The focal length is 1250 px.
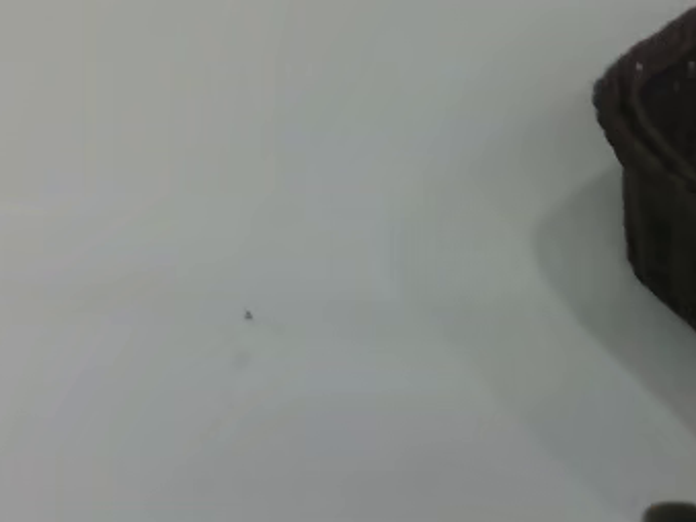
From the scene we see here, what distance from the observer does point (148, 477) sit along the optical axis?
0.482 meters

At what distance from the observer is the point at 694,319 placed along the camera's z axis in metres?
0.509

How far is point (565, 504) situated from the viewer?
47.1cm

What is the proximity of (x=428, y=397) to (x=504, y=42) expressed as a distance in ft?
0.669

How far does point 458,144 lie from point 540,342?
0.366ft

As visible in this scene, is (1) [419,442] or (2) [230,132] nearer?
(1) [419,442]

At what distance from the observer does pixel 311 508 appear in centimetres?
47.3

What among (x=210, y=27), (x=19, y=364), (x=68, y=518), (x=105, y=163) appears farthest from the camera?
(x=210, y=27)

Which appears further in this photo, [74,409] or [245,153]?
[245,153]

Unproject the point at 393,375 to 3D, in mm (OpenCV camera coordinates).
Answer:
(18, 46, 507)

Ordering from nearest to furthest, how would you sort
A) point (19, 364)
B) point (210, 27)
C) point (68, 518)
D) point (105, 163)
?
1. point (68, 518)
2. point (19, 364)
3. point (105, 163)
4. point (210, 27)

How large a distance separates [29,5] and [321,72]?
0.484ft

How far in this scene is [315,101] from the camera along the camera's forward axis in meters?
0.595

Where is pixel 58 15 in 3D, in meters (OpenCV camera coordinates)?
(-0.139, -0.118, 0.630)

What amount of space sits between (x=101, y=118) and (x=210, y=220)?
7.9cm

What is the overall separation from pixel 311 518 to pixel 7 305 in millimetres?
159

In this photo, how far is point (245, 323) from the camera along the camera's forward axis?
0.522 meters

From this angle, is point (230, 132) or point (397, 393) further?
point (230, 132)

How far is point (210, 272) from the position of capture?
21.19 inches

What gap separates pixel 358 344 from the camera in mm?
516

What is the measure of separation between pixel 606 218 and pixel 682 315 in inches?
2.35

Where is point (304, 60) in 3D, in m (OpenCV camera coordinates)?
(-0.020, -0.096, 0.611)

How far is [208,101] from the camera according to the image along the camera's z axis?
596 mm
